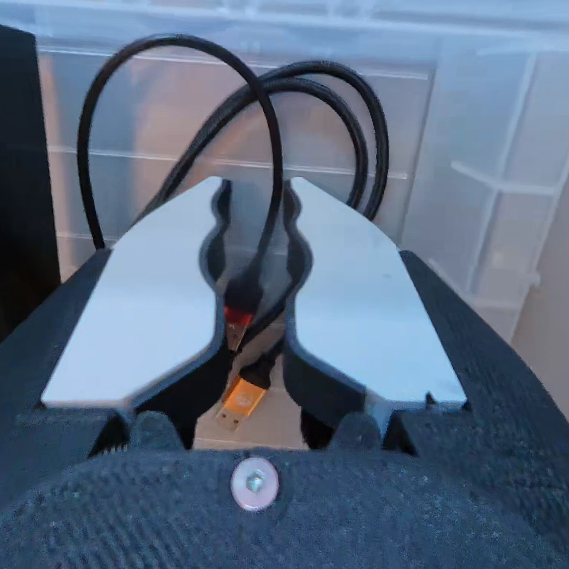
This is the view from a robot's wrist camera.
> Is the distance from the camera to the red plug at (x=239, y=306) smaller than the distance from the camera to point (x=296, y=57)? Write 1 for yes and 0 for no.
0
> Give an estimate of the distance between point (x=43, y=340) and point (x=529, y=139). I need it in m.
0.111 metres
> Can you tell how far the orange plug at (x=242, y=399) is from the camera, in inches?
7.2 inches
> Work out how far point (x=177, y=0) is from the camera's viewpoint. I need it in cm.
6.6 centimetres
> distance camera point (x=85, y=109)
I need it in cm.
11.8 centimetres
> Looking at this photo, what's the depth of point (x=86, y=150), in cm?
12.8 centimetres
